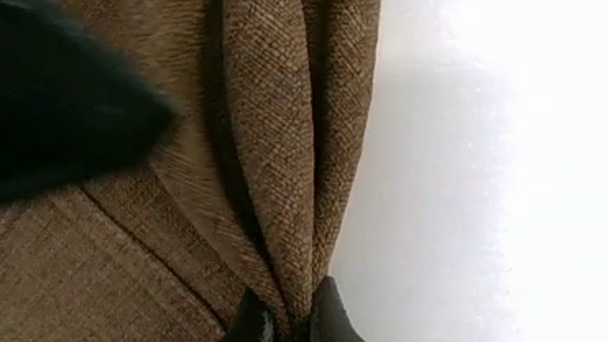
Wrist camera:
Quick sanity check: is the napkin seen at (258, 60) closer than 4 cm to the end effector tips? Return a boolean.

false

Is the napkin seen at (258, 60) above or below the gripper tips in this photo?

above

